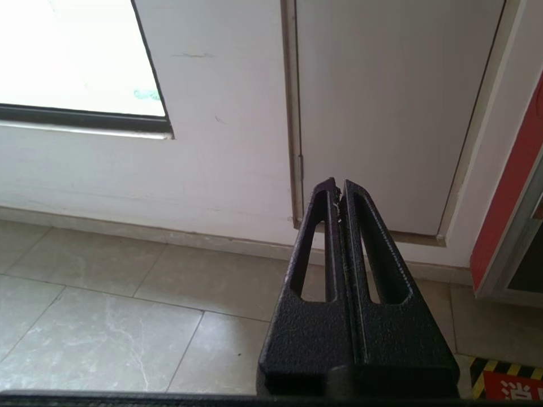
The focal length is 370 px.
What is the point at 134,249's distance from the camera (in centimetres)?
163.7

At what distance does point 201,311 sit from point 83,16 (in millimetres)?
1025

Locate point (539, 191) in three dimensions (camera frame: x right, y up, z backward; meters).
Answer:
(0.647, 0.028, -0.821)

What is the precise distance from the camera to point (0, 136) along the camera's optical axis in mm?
1509

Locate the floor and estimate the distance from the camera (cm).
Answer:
[84,328], 136.2 cm

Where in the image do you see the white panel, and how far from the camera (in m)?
(391, 102), 1.005 m

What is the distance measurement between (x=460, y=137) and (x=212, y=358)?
3.405 ft

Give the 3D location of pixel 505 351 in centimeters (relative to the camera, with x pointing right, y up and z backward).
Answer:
(75.9, -48.2, -111.0)

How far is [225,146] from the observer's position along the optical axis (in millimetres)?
1229

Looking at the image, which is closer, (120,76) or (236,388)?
(236,388)

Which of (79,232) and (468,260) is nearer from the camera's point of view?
(468,260)

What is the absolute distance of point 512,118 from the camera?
903 mm

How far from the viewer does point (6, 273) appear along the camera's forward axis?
160.2 centimetres

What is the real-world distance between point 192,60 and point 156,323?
2.940ft

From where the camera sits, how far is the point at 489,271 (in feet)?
3.36

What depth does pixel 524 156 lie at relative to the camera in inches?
33.89

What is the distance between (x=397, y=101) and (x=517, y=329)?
87.9 cm

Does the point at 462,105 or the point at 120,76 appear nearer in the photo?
the point at 462,105

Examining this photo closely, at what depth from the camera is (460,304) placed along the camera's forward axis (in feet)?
4.12
